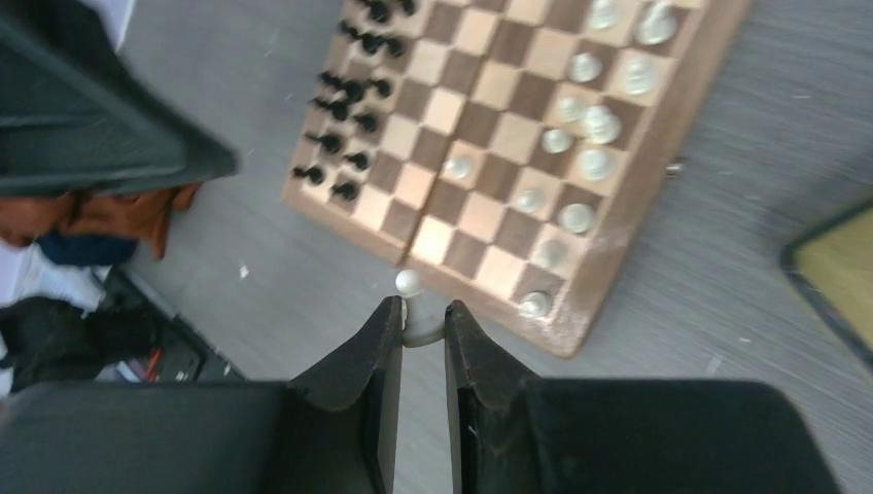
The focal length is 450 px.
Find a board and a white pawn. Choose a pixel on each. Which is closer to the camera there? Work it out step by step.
Board: pixel (477, 76), depth ≈ 32.7 cm
White pawn: pixel (601, 122), depth ≈ 28.7 cm
Depths: 28.7 < 32.7
Closer to the camera: white pawn
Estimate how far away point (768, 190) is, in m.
0.273
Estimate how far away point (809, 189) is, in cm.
26.5
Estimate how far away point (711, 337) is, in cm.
28.9
